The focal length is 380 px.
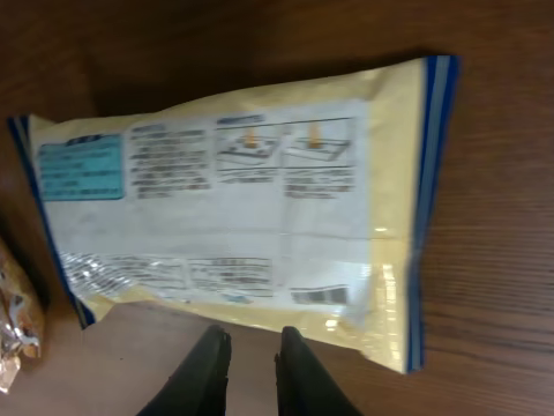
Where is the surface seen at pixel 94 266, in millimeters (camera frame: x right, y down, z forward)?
(-106, 34, 210)

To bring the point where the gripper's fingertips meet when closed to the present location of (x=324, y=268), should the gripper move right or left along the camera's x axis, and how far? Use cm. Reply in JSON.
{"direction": "right", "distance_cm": 2.8}

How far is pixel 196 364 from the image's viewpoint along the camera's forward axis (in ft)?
0.231

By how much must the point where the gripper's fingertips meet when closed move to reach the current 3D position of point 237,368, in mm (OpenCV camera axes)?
(-21, 76, 164)

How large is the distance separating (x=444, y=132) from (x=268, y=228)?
0.270 feet

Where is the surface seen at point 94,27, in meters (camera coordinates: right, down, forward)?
(-0.105, -0.104, 0.207)

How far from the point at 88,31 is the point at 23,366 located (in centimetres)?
40.4

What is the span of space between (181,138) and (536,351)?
0.185 meters

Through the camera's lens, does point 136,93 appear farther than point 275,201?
Yes

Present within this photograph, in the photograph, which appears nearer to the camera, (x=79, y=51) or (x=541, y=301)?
(x=541, y=301)

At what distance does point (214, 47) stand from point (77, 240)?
0.132 metres

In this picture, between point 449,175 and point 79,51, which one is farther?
point 79,51

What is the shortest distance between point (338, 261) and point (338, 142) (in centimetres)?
5.1

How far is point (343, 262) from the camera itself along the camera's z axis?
164 mm

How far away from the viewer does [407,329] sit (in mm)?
174

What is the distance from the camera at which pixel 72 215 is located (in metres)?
0.205

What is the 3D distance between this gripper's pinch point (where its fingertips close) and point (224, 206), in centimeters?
9.0

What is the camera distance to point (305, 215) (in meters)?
0.165

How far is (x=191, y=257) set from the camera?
0.187 metres

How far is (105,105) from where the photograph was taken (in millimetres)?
224

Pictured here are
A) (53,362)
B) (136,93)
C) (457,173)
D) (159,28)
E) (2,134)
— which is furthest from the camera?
(53,362)

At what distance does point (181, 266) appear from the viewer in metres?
0.191

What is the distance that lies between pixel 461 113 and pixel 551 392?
131 mm

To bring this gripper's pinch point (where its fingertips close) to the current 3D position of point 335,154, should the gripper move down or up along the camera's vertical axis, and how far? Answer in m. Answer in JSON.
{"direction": "up", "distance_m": 0.057}

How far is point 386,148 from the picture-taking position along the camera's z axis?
0.150 metres

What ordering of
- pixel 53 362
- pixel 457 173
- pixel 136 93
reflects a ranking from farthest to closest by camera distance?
pixel 53 362, pixel 136 93, pixel 457 173

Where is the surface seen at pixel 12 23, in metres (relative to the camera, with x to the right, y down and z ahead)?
(-0.175, -0.122, 0.233)
